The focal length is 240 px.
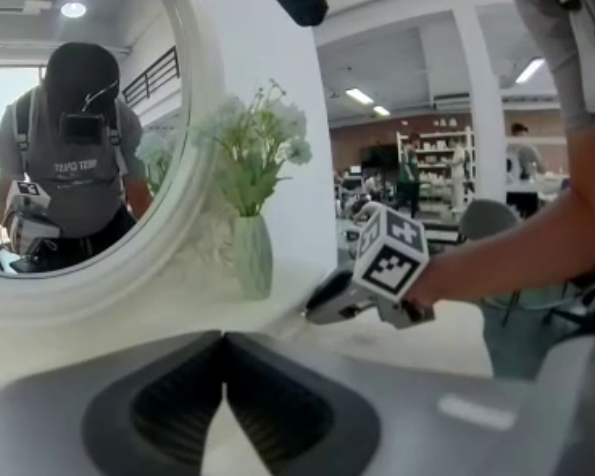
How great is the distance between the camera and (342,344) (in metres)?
0.391

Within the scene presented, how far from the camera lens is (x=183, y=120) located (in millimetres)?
304

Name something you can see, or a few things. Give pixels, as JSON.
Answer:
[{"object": "oval mirror", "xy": [36, 107]}]

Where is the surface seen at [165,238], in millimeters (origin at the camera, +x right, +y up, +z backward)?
(-170, -2, -285)

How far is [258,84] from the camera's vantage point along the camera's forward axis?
47.0cm

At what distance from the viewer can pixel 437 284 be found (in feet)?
1.013

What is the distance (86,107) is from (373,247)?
0.381 m

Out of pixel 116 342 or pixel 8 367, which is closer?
pixel 8 367

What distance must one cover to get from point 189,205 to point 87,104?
0.623 feet

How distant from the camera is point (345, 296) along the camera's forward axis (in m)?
0.348

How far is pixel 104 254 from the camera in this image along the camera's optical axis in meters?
0.233

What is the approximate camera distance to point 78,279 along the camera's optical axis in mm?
201

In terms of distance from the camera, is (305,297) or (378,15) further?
(378,15)

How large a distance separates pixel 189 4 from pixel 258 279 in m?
0.477

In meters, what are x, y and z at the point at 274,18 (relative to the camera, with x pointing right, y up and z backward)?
(-0.018, 0.602, -0.533)

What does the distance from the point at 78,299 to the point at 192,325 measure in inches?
5.87

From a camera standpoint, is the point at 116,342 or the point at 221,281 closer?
the point at 116,342

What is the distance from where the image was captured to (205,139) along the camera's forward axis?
286 millimetres
